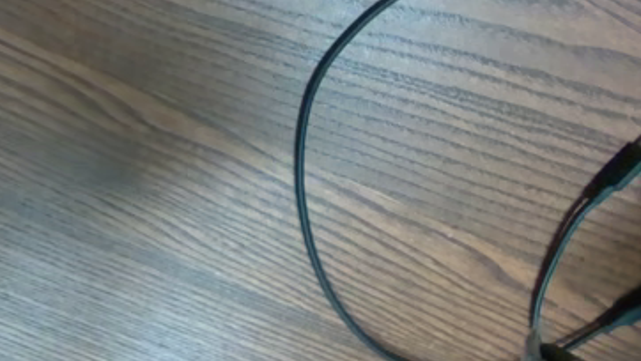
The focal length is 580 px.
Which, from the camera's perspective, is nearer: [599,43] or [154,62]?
[154,62]

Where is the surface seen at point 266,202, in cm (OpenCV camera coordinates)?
(-2.7, 1.1, 27.7)

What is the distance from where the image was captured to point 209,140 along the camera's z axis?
10.33 inches

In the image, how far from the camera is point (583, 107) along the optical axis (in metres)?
0.293

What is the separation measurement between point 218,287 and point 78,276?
0.227 feet

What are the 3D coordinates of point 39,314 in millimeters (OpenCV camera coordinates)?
(-140, 67, 274)

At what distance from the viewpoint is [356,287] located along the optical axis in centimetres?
30.2

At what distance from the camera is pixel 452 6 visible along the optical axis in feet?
0.868

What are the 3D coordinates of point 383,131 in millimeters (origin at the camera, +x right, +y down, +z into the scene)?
(29, -23, 277)

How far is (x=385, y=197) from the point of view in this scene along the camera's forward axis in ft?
0.946

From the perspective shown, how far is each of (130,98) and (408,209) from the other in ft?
0.473

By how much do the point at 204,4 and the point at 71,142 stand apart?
8.7 centimetres

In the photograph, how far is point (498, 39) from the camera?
10.78 inches

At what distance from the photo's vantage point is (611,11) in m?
0.280

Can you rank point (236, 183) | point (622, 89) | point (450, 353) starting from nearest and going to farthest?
point (236, 183) → point (622, 89) → point (450, 353)

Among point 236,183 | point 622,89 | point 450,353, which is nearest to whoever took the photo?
point 236,183

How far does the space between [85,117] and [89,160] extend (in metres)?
0.020

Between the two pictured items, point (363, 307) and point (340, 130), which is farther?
point (363, 307)

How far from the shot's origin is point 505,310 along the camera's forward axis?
1.057 ft

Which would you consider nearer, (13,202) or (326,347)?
(13,202)

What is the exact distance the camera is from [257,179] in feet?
0.895

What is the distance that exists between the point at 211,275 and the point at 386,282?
90mm

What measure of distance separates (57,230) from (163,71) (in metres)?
0.093
